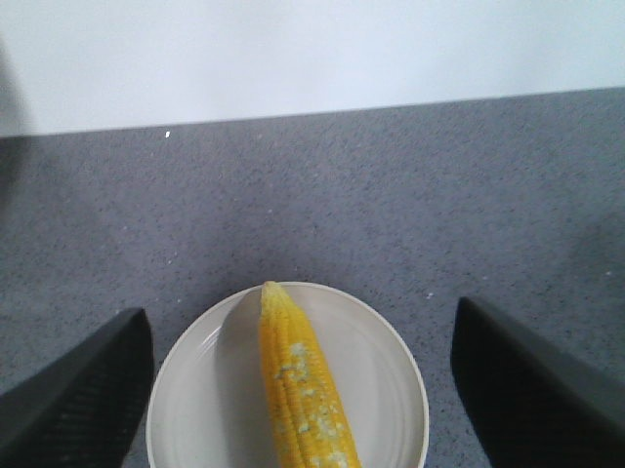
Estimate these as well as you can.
Compared with point [202, 300], is point [458, 93] farther from the camera?
(a) Yes
(b) No
(a) Yes
i need the depth for point [117, 111]
(a) 323mm
(b) 102mm
(c) 182mm
(d) 575mm
(d) 575mm
Work out how far point [279, 323] is from the camera's viewpoint.
(a) 3277mm
(b) 1572mm
(c) 754mm
(d) 362mm
(d) 362mm
